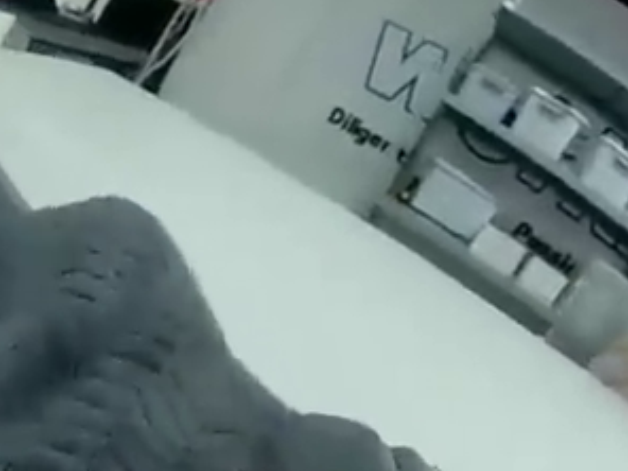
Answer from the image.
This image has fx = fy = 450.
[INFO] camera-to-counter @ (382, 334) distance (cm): 45
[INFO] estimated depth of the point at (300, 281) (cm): 47
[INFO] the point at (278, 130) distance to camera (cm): 278
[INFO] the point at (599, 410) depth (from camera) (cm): 61
